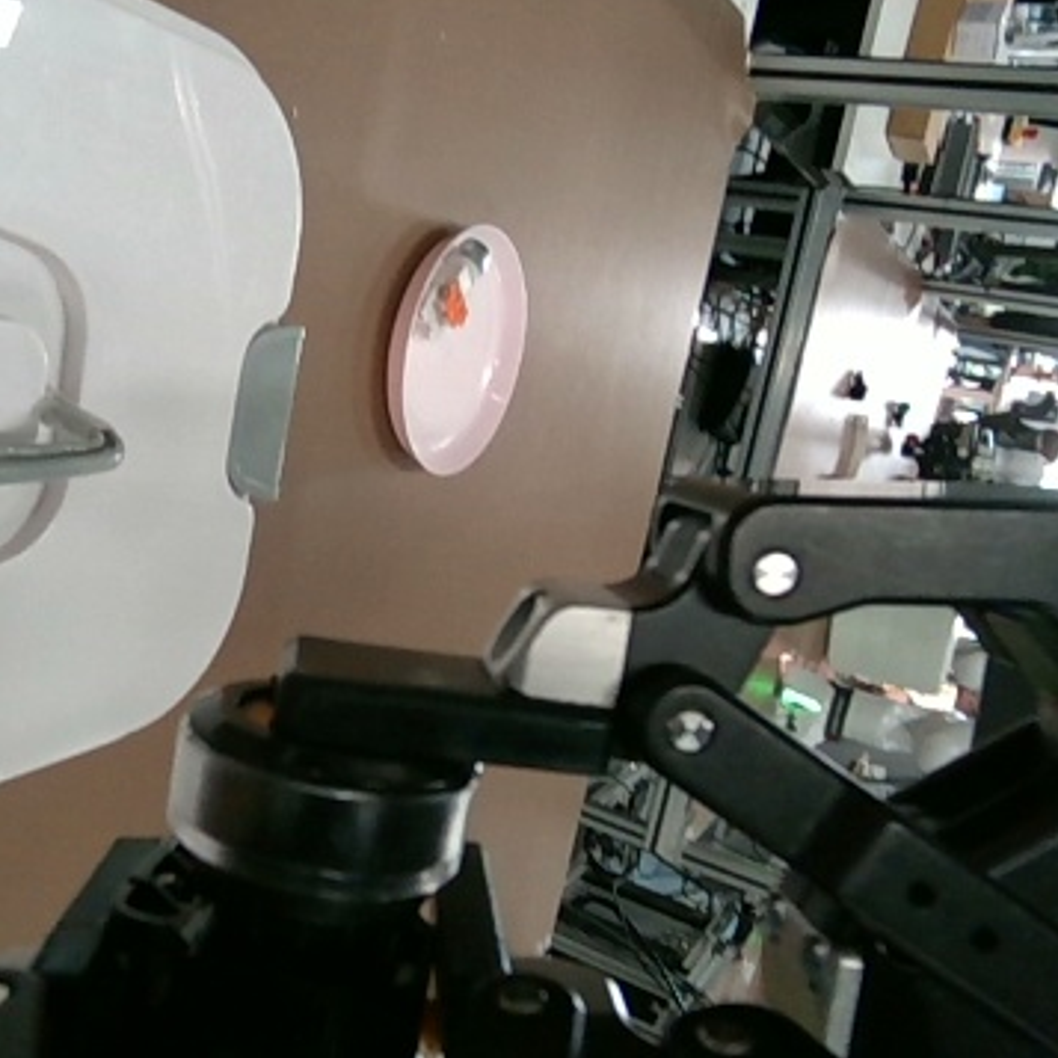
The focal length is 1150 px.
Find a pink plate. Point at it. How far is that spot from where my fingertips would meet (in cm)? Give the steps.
Where the fingertips would meet: at (290, 941), depth: about 16.4 cm
Pink plate: at (454, 368), depth: about 82.4 cm
Forward = object depth - fingertip depth = 82.4 - 16.4 = 66.0 cm
Right of the fingertips: about 7.7 cm
Down from the fingertips: about -16.1 cm
Distance = sqrt(forward^2 + right^2 + down^2) = sqrt(66.0^2 + 7.7^2 + (-16.1)^2) = 68.4 cm
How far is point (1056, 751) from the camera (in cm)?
15.3
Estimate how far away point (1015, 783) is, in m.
0.151
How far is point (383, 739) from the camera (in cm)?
13.5
